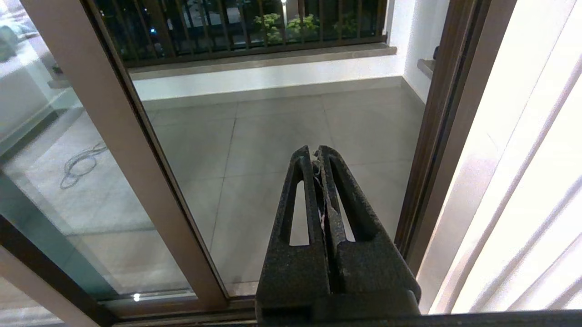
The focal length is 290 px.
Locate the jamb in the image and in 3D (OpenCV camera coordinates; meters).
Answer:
[436,136], at (0.293, -0.057, 0.595)

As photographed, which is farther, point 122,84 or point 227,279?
point 227,279

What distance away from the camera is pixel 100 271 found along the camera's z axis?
92.0 cm

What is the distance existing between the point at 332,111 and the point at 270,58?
0.635m

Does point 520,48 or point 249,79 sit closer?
point 520,48

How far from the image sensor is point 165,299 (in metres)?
1.042

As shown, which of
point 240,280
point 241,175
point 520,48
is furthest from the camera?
point 241,175

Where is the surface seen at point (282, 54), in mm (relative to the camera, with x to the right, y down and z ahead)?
(-71, -822, 2196)

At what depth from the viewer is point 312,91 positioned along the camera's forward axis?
221.7 cm

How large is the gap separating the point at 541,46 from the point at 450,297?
0.608 m

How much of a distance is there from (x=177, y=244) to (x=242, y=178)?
0.800m

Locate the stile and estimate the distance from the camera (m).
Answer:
[123, 149], 0.586 m

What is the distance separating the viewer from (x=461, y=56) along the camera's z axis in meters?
0.494

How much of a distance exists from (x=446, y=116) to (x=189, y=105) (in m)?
1.978

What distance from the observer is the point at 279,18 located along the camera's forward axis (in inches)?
84.09

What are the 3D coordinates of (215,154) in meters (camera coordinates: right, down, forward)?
(-0.456, -0.058, 1.745)

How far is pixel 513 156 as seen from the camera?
1.505 ft

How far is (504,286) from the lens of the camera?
0.552 metres

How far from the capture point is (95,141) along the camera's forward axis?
580 mm
